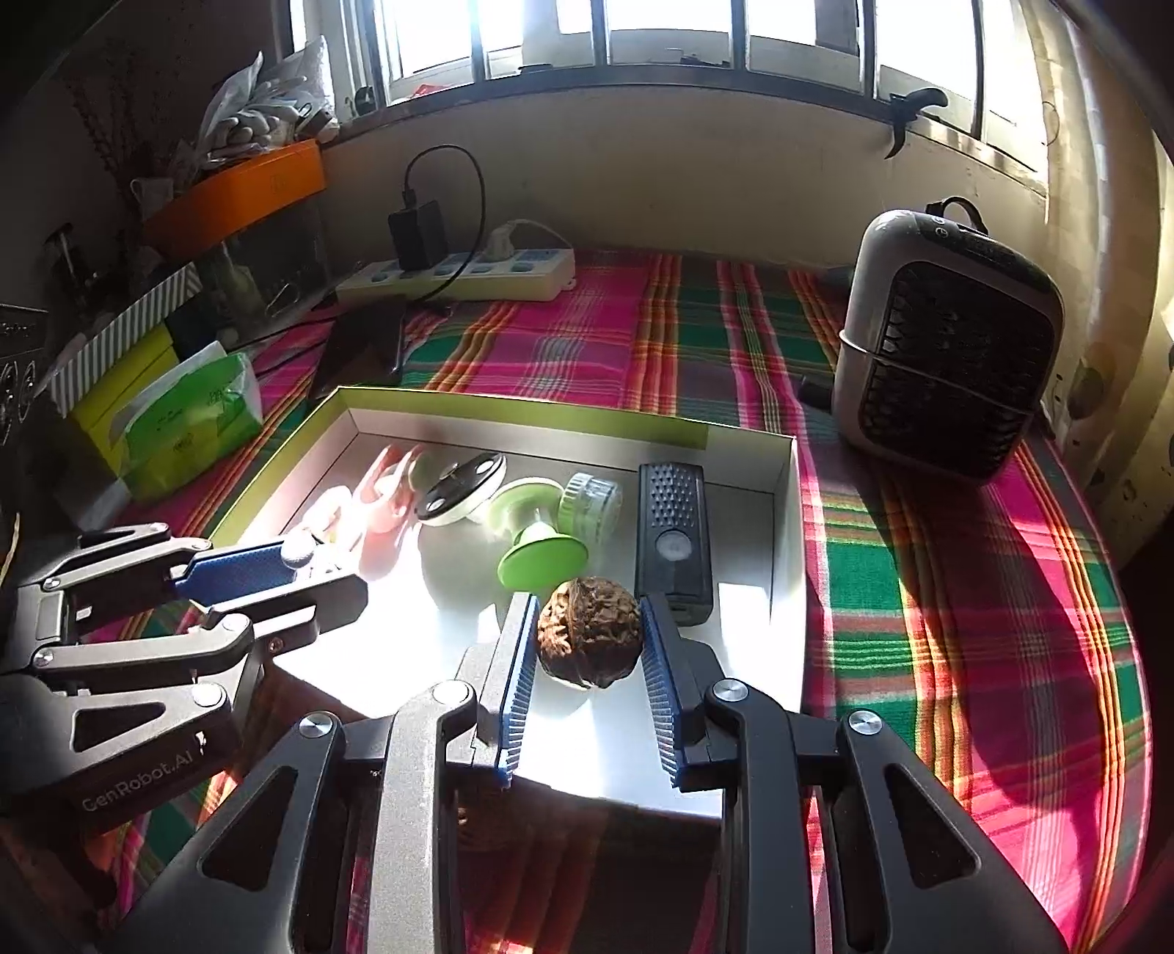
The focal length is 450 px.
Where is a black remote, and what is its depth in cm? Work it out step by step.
Pixel: (674, 525)
Endpoints: (637, 544), (709, 544)
Apparent span = 709 − 637 = 72 px
Physical span ≈ 2.6 cm
Depth = focal length × physical span / apparent span = 450 × 2.6 / 72 = 16.2 cm
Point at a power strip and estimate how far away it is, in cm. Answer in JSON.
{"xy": [532, 273], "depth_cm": 34.6}
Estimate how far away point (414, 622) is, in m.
0.166
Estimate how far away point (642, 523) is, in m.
0.167
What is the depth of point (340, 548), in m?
0.192
